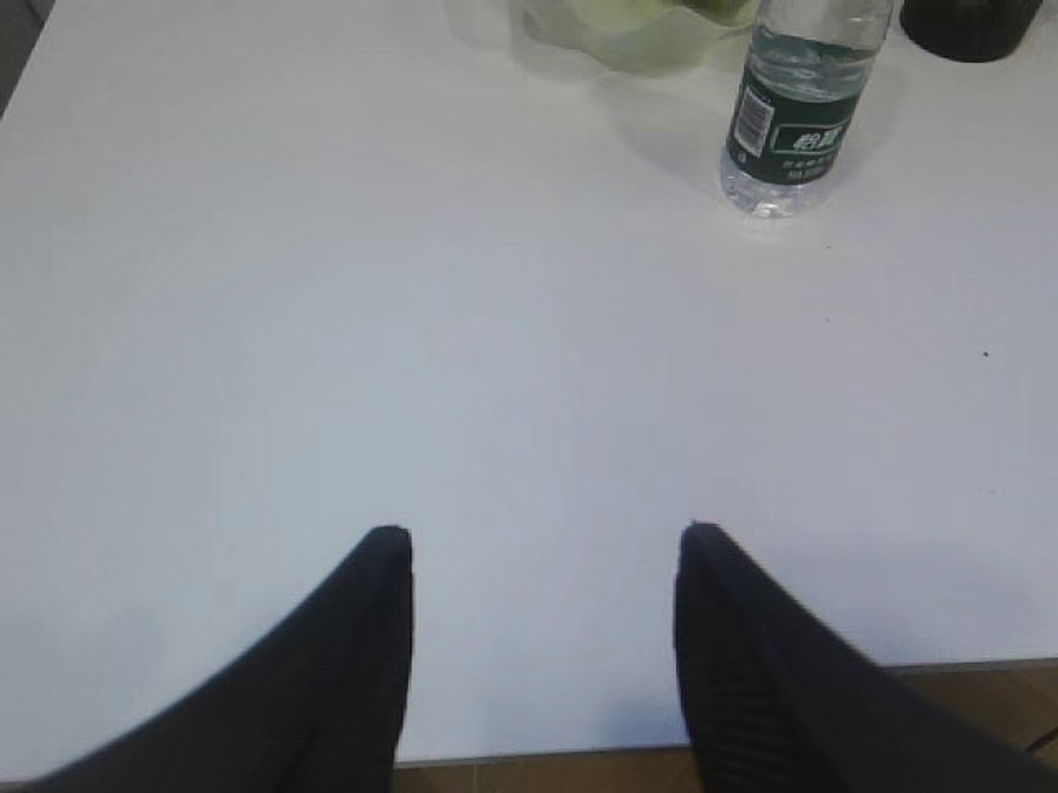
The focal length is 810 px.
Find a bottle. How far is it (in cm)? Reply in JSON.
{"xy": [814, 48], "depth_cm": 37.4}
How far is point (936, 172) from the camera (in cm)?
48.1
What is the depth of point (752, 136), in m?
0.422
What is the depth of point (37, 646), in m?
0.338
